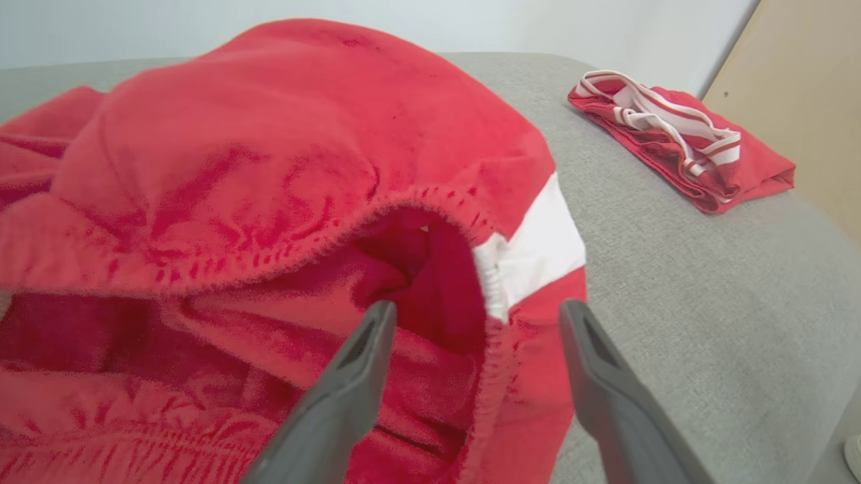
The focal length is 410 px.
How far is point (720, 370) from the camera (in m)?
0.221
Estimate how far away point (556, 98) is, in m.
0.383
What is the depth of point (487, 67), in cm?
40.0
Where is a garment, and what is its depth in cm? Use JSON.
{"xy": [721, 167], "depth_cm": 30.1}
